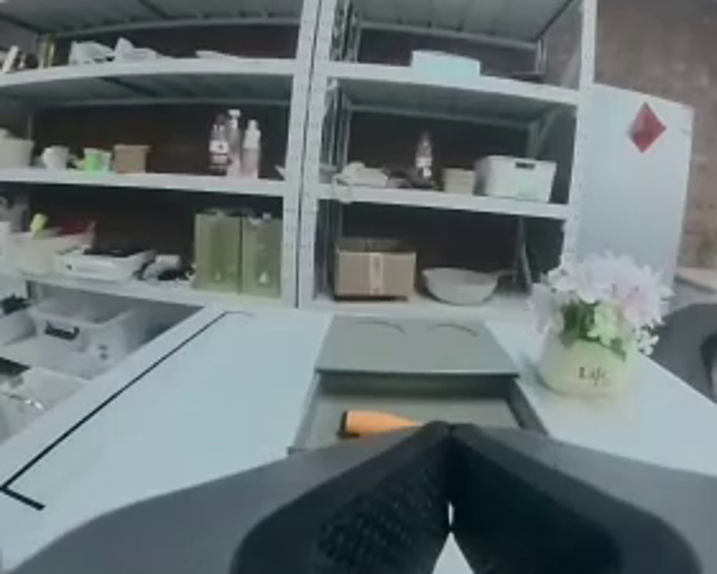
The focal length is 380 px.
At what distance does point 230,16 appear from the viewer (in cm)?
170.7

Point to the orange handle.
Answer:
(376, 424)

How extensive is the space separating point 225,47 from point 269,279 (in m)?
1.321

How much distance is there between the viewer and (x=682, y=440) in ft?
1.109

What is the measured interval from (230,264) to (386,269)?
576 mm

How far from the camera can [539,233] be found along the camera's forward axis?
1.561m

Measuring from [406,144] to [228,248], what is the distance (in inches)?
39.72

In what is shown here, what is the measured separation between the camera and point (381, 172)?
1.383 m

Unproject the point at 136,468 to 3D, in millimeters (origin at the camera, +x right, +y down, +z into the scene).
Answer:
(-203, 164, 325)

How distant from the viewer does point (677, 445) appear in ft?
1.086

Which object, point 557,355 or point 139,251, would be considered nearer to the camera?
point 557,355

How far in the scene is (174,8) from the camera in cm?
161.4

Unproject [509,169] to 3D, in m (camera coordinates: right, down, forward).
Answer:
(0.510, -0.402, 1.207)

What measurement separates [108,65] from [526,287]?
80.51 inches

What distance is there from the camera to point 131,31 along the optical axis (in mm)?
1819

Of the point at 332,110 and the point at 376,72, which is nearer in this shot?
the point at 376,72

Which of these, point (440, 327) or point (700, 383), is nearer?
point (440, 327)

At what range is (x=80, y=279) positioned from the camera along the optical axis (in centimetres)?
146.3
